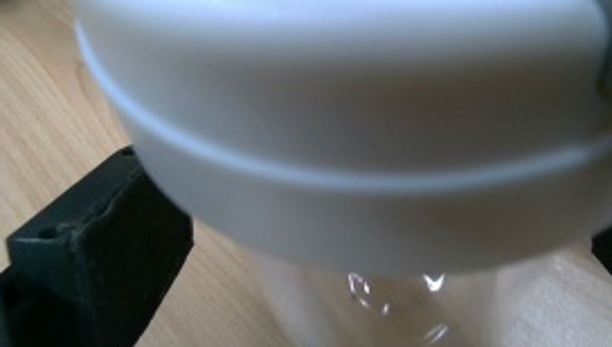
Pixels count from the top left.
How far is pixel [325, 334] from me, looking through this camera? Measure in cm.
=> 13.8
Pixel [174, 327] vs pixel [52, 343]: is the first one nearer the camera? Reply YES or NO.
=> NO
If I'm looking through this camera, how far away is pixel [34, 107]? Measure in cm.
=> 21.1
